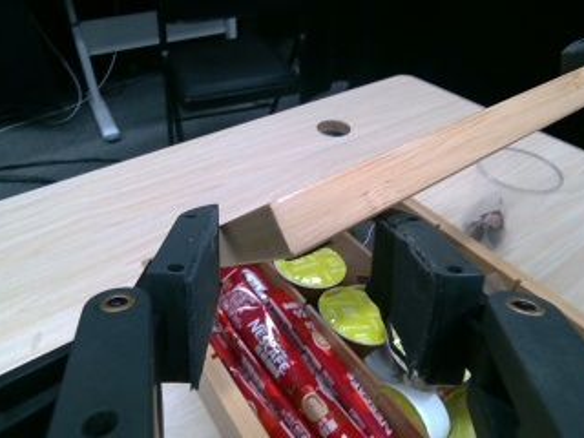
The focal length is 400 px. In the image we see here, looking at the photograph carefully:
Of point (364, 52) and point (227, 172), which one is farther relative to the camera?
point (364, 52)

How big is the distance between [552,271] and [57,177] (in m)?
1.622

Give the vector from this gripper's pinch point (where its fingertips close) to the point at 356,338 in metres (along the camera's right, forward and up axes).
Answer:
(0.038, 0.135, -0.067)

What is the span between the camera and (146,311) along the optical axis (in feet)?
0.216

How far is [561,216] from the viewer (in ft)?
1.536

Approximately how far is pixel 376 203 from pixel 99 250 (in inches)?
14.74

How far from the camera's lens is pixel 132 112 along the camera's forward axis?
193.6 cm

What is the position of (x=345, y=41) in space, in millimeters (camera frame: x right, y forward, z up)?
(257, 1930, 860)

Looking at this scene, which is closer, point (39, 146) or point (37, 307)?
point (37, 307)

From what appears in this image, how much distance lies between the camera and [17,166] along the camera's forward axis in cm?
152.9

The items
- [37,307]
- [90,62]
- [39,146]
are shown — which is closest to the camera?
[37,307]

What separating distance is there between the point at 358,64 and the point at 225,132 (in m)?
1.505

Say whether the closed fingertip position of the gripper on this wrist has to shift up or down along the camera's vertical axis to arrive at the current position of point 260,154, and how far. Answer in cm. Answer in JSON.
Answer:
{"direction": "up", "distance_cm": 9.5}

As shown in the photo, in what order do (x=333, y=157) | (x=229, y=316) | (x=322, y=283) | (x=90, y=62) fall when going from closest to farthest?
(x=229, y=316)
(x=322, y=283)
(x=333, y=157)
(x=90, y=62)

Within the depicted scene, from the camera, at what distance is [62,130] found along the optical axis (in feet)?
5.822

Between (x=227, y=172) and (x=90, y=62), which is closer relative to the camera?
(x=227, y=172)

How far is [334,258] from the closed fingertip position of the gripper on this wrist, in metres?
0.191

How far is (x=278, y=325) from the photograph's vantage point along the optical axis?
0.808 feet

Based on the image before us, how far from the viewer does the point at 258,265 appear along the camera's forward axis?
0.295 m

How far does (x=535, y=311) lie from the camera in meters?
0.066

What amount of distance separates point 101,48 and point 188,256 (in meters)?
2.098

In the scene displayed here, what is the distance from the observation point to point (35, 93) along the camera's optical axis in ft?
5.290

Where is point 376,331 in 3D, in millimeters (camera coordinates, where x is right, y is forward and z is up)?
(54, 258, -72)

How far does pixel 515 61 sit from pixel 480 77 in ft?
0.470

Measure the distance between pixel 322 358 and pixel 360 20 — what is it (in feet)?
5.993

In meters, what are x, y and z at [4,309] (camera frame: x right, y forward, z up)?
(-0.254, 0.331, -0.080)

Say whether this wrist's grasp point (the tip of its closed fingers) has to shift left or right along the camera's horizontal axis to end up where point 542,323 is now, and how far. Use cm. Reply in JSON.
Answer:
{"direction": "right", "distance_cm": 3.6}
